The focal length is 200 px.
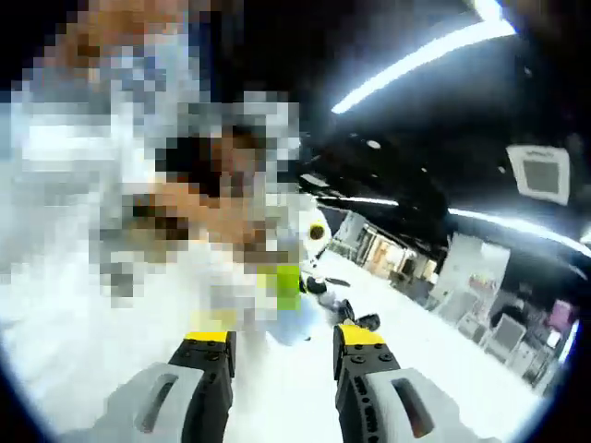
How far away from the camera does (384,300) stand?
2.265 ft

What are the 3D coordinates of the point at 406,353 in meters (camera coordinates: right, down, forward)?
(0.251, 0.254, 0.296)

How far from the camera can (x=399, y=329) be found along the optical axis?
41.8cm

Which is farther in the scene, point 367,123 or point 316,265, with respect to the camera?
point 367,123

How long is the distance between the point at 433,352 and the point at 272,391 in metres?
0.46

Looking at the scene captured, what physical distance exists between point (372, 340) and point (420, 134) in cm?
287.9

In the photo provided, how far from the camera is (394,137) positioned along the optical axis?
2295 millimetres

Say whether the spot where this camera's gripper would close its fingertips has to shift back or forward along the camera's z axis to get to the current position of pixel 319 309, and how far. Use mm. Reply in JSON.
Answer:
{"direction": "forward", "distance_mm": 259}

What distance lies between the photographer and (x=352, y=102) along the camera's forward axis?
194.4 cm

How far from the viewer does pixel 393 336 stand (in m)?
0.36

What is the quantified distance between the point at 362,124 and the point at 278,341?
3028 millimetres

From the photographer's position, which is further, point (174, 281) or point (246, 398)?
point (174, 281)

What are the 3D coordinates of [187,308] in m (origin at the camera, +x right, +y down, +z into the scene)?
(-0.125, 0.095, 0.208)

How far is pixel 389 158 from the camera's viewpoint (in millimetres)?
2856

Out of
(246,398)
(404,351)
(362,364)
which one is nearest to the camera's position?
(362,364)

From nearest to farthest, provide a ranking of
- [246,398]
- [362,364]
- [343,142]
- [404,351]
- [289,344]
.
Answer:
[362,364] < [246,398] < [289,344] < [404,351] < [343,142]

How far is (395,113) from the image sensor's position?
6.028 ft

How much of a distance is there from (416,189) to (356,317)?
3.86 meters

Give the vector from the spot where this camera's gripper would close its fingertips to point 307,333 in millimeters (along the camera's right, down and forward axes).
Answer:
(18, 100, 144)

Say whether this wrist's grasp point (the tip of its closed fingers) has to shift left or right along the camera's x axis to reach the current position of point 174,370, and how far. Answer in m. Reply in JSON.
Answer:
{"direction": "left", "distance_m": 0.054}

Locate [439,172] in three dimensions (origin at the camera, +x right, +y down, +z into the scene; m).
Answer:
(2.452, -0.988, 2.340)

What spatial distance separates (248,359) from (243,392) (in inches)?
1.88

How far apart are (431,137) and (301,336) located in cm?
281.6

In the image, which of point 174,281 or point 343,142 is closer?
point 174,281

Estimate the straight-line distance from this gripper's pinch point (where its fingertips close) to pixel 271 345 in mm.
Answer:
126

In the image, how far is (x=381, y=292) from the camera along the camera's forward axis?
83.3 centimetres

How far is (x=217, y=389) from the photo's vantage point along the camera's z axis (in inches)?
1.92
